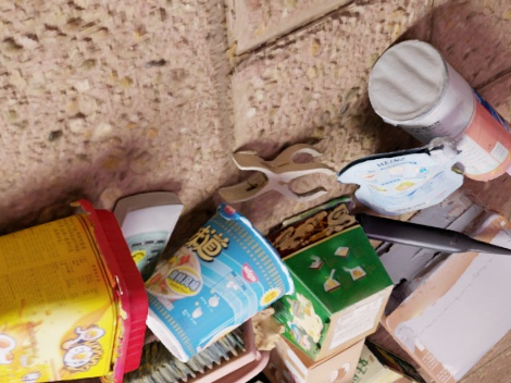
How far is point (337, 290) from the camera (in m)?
0.920
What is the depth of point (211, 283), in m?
0.779
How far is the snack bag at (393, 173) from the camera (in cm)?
91.0
